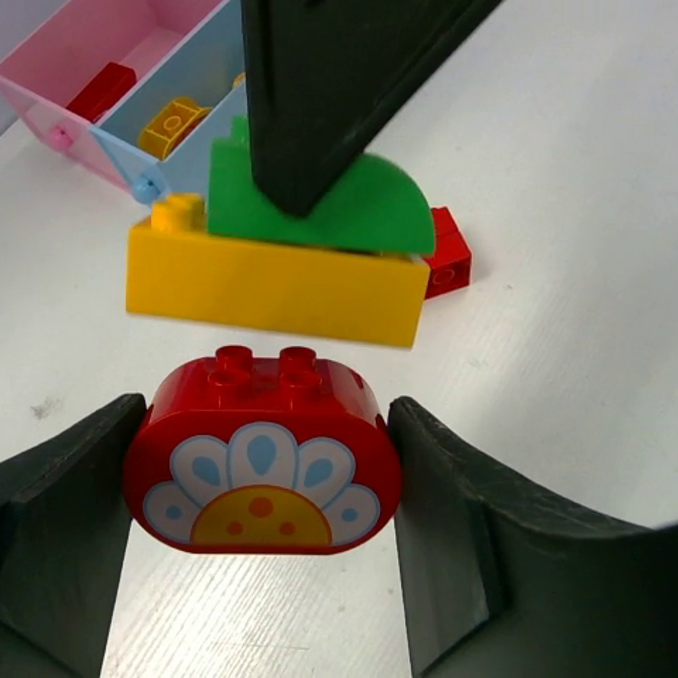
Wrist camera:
1. Which arrow key, left or right, moves a cursor on this image from the yellow brick located at x=184, y=274 toward the green lego located at x=376, y=211?
A. right
B. left
A
2. For an arm entering from the right edge of the camera's view, which of the green lego located at x=376, y=211 or the yellow brick located at x=184, y=274 is first in line?
A. the green lego
B. the yellow brick
A
